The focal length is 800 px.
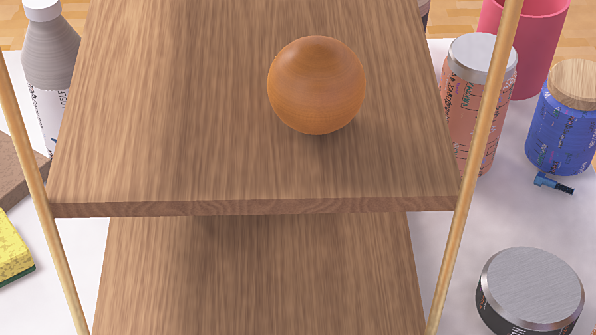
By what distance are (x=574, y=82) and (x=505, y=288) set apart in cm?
21.1

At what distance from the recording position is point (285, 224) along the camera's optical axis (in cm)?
72.7

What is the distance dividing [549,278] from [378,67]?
231 mm

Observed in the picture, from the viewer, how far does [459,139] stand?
746mm

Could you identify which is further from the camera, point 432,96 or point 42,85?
point 42,85

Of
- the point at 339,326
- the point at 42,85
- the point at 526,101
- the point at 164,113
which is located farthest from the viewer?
the point at 526,101

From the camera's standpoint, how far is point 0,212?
2.345 feet

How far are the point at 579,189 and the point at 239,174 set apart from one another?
0.405 m

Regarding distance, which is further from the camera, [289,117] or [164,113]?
[164,113]

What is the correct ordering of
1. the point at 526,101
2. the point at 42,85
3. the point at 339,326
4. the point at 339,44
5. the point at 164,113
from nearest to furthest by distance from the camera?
the point at 339,44, the point at 164,113, the point at 339,326, the point at 42,85, the point at 526,101

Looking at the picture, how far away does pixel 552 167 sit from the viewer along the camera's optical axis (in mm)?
784

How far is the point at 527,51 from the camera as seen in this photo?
0.825 m

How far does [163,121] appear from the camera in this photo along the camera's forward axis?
0.562 meters

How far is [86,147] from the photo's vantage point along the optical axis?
0.544m

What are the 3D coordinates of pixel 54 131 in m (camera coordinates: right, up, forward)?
(-0.224, 0.033, 0.738)

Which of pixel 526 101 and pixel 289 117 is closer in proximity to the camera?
pixel 289 117

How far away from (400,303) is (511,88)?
0.218m

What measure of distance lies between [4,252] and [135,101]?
20.9 cm

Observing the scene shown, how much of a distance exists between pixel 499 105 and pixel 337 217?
6.99 inches

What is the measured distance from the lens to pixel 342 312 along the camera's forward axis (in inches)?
26.11

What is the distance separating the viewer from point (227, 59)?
612mm

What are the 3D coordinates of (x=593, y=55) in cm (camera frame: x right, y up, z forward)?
(73.1, 27.8, 198.4)

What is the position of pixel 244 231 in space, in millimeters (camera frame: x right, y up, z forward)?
(-48, -58, 721)
